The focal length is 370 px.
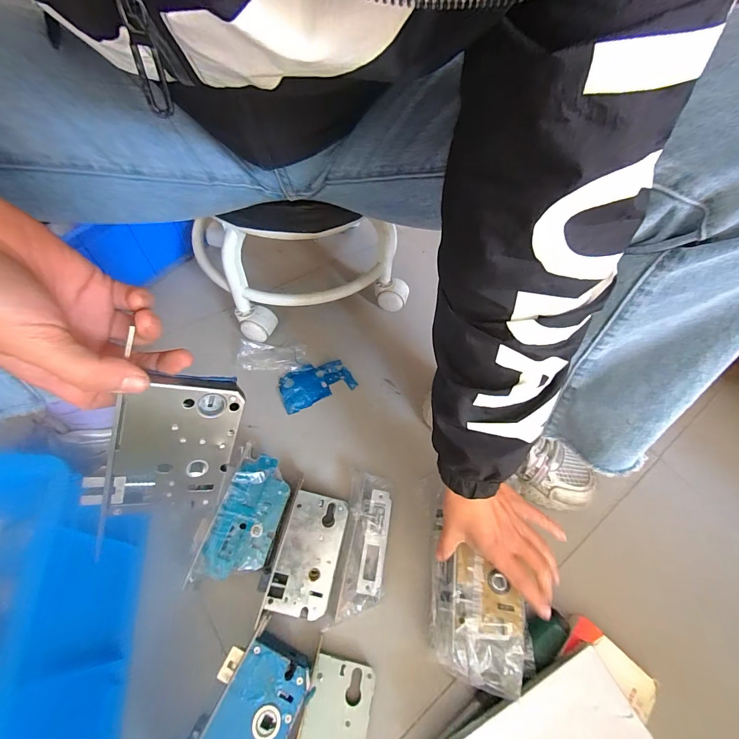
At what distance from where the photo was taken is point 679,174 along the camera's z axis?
0.181m

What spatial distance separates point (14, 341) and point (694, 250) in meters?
0.339

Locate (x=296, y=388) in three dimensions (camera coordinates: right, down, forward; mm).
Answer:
(-109, 28, 548)

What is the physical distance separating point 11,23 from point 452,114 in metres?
0.293

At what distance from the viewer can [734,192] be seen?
0.173 metres

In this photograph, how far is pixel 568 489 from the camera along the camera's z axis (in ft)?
1.504

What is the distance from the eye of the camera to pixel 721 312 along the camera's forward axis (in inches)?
9.01

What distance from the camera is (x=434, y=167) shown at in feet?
0.953

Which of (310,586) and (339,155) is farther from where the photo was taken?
(310,586)

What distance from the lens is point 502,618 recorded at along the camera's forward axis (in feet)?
1.191

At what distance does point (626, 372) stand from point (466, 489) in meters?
0.165

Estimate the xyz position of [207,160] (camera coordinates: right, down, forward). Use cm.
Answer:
(-14.3, -18.5, 32.3)

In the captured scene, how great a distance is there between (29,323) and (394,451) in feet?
1.379

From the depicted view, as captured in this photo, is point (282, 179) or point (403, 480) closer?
point (282, 179)

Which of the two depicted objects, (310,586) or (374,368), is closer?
(310,586)

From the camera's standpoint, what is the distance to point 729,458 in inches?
21.66

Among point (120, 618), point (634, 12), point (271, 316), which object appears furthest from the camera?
point (271, 316)

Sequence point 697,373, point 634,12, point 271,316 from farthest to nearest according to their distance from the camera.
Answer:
point 271,316
point 697,373
point 634,12

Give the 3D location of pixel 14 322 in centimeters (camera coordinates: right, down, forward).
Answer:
(-15.6, -2.0, 16.0)

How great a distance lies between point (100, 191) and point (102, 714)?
1.533ft

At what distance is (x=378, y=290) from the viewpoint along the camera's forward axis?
0.630 metres

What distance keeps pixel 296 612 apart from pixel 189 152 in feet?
1.487

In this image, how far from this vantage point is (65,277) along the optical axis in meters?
0.193
